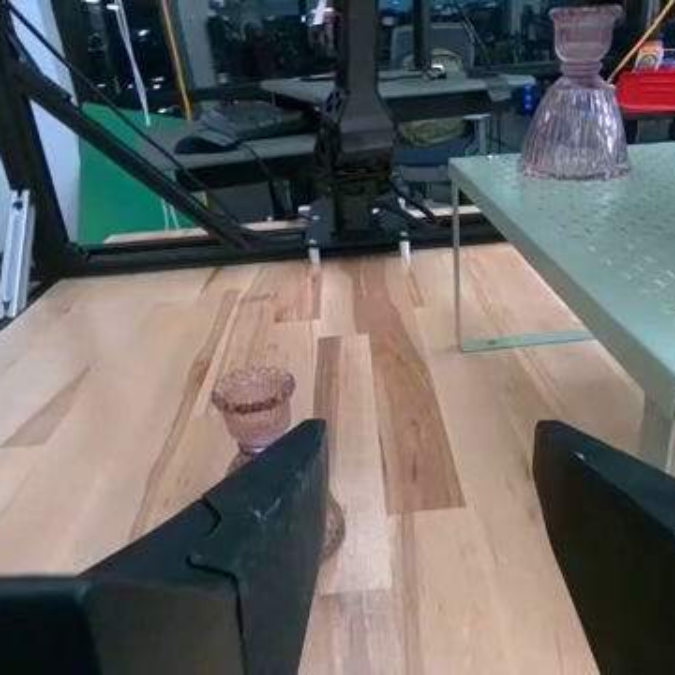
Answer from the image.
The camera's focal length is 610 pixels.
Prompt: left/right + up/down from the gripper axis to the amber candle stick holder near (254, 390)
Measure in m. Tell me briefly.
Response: Shift 0.071 m left and 0.064 m down.

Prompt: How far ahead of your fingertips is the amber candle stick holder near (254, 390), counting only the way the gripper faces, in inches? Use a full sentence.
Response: The approach depth from the fingertips to the amber candle stick holder near (254, 390) is about 6.3 in.

